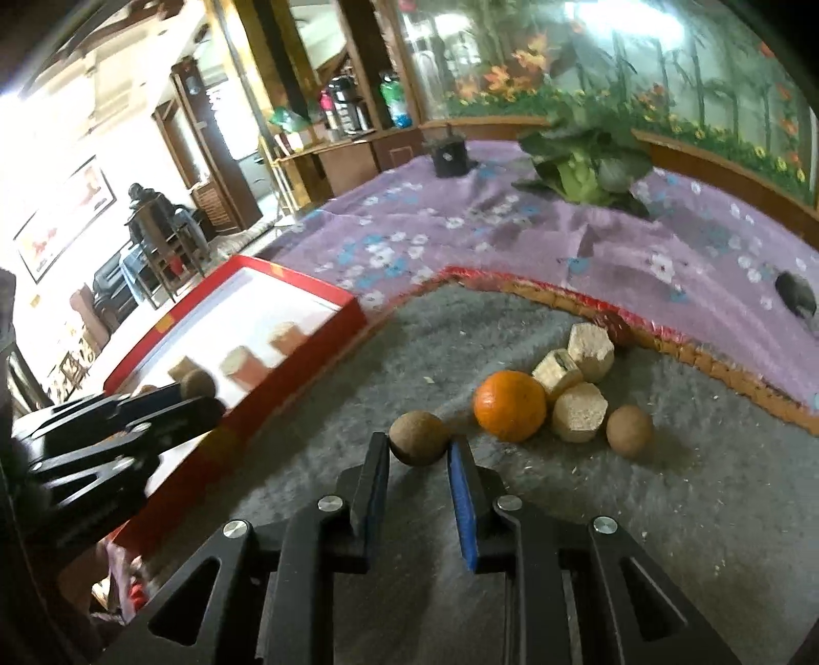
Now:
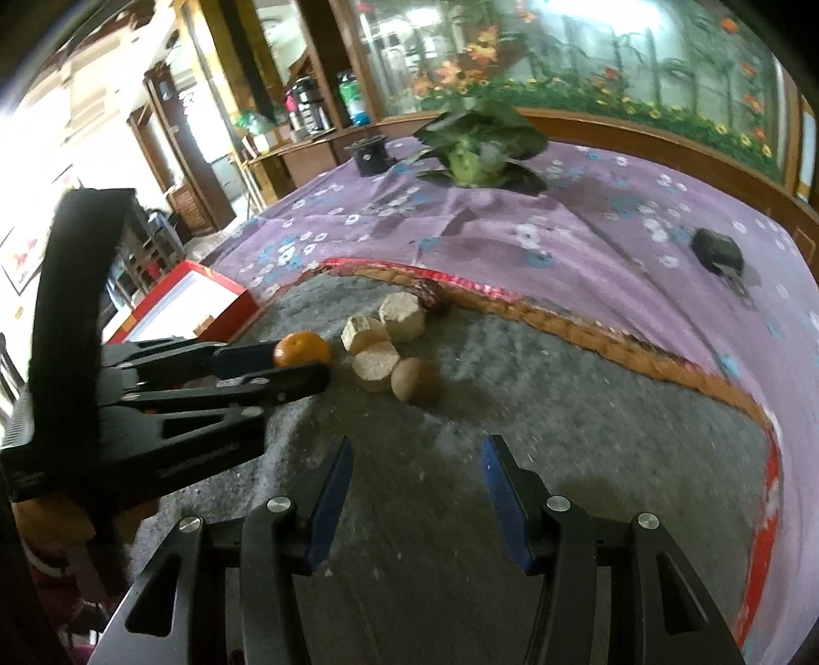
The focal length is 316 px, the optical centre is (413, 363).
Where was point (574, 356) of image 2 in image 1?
[736, 403]
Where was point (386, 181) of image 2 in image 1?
[475, 185]
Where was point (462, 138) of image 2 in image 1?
[575, 151]
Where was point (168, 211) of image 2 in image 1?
[192, 207]
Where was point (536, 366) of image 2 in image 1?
[713, 414]
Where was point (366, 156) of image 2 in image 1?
[447, 156]
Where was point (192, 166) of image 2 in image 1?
[218, 163]
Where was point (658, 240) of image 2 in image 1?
[754, 280]
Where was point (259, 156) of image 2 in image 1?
[292, 154]
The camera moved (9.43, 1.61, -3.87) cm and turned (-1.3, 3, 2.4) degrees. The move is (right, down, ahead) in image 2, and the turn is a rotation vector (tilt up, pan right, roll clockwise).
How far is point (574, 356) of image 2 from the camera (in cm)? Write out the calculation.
Match in image 1: (736, 403)
Lens distortion: too large to triangulate
Depth ~ 15.8 cm
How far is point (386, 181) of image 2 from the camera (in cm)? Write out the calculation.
Match in image 1: (475, 185)
Lens distortion: too large to triangulate
Depth ~ 41.3 cm
